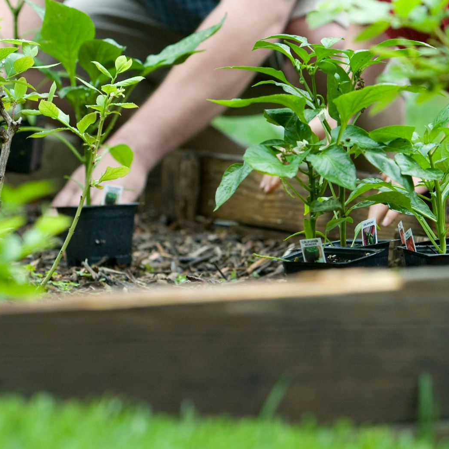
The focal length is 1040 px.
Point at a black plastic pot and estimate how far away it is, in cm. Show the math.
Pixel: (342, 253)
Edge pixels: (283, 263), (387, 256)
Span in the image = sqrt((387 - 283)^2 + (263 - 256)^2) = 104 px
Actual span ≈ 12.1 cm
Depth = focal length * actual span / span in the image = 1040 * 12.1 / 104 = 121.0 cm
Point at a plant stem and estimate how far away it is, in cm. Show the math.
Pixel: (68, 234)
Edge pixels: (45, 285), (91, 171)
Span in the image = sqrt((91 - 45)^2 + (285 - 171)^2) = 123 px
Actual span ≈ 14.0 cm
Depth = focal length * actual span / span in the image = 1040 * 14.0 / 123 = 118.4 cm
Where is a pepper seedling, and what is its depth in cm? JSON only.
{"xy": [435, 171], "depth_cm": 115.5}
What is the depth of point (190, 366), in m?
0.921
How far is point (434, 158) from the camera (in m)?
1.189
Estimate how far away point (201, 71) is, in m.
1.729
